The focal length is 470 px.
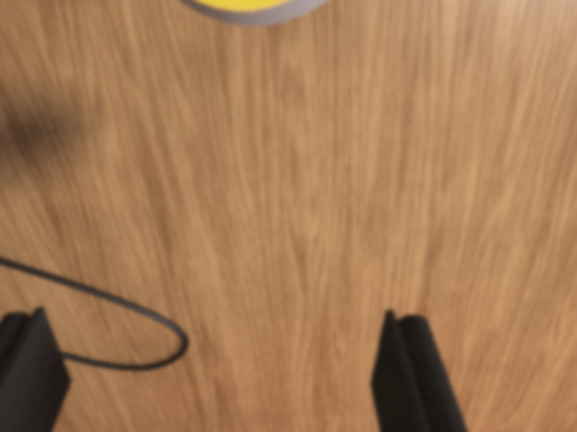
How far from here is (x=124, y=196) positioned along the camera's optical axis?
0.266 metres

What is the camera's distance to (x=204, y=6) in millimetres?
101

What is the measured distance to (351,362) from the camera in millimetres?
360

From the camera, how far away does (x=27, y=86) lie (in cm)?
22.6

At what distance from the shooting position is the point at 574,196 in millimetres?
278

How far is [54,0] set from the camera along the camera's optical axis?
204mm

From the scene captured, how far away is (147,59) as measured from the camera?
222 millimetres

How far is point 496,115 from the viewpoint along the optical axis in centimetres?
24.7

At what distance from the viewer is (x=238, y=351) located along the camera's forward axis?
0.349 meters

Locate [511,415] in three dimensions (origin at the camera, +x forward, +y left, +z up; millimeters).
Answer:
(407, -184, -166)
